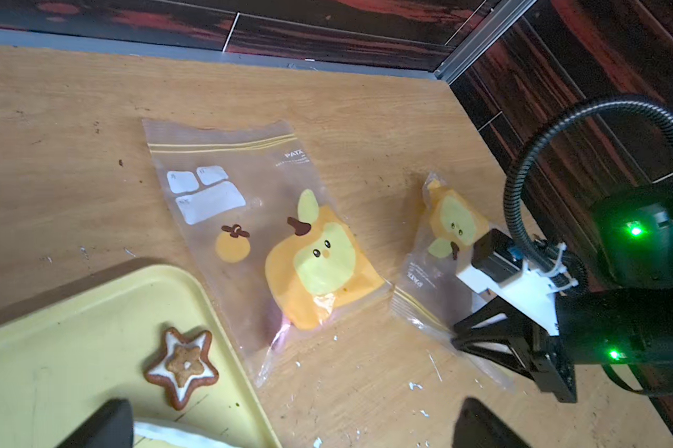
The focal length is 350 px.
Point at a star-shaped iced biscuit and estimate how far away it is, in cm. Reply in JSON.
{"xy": [183, 372], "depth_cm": 24.8}
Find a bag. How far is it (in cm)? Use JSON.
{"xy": [278, 255], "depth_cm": 30.2}
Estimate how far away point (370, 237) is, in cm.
40.9
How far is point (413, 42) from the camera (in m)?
0.615
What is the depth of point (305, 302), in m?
0.289
